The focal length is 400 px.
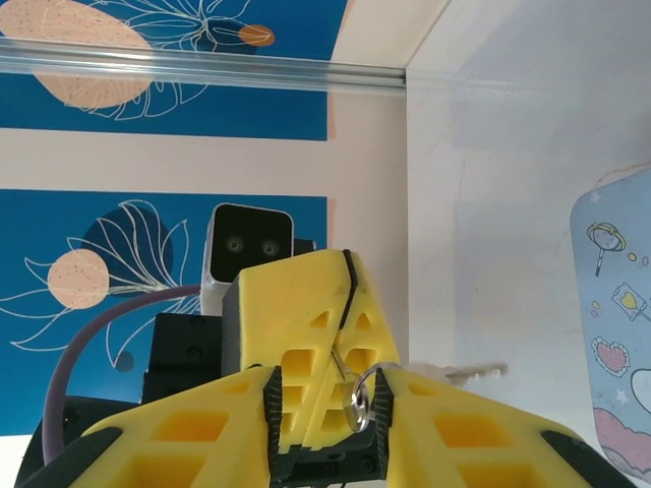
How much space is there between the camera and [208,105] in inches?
28.82

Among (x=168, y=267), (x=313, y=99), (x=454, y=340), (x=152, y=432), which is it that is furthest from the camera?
(x=313, y=99)

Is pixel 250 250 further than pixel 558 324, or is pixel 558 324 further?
pixel 558 324

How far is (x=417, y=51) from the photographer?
2.131 ft

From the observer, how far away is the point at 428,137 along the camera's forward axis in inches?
23.42

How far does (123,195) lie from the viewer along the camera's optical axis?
702 millimetres

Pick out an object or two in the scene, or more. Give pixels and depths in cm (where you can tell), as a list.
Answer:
- pale key (478, 373): 44.0 cm
- silver ring (358, 399)

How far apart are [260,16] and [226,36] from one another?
0.270 feet

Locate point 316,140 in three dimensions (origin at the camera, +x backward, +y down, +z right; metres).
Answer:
(-0.753, -0.192, -0.010)

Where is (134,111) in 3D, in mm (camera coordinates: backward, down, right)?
(-714, -237, -338)

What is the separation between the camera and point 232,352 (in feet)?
0.423

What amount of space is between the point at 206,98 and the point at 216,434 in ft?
2.466

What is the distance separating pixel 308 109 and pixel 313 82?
0.164 feet

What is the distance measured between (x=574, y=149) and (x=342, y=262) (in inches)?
11.04

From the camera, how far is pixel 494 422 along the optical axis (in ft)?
0.222

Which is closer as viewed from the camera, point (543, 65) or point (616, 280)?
point (616, 280)

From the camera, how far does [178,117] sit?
2.374 feet

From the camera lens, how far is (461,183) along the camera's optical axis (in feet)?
1.611
